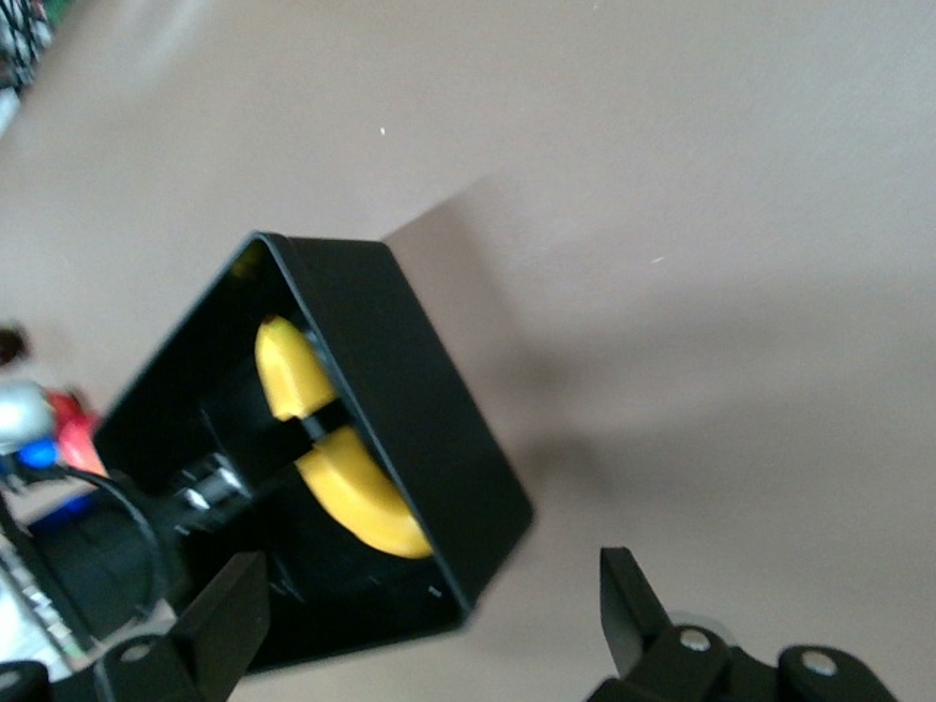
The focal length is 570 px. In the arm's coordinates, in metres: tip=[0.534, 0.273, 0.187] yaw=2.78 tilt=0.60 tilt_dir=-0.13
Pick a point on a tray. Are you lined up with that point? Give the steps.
Tray: pixel (410, 394)
Going straight down, the gripper lands at: (635, 390)
Offset right in the image ≈ -0.103 m
Offset up in the image ≈ -0.001 m
Image right, in the arm's axes = (cos(yaw), sin(yaw)) = (cos(2.78), sin(2.78)) = (-0.935, 0.354)
Image up, in the arm's axes = (-sin(yaw), cos(yaw)) = (-0.354, -0.935)
Move = offset right * image right + offset up * image up = -0.103 * (-0.935, 0.354) + (-0.001) * (-0.354, -0.935) = (0.097, -0.036) m
Target = tip + move = (0.534, 0.273) + (0.097, -0.036) = (0.631, 0.237) m
Distance to move = sqrt(0.097^2 + (-0.036)^2) = 0.103 m
Lined up (within 0.02 m)? 0.103 >= 0.02, so no
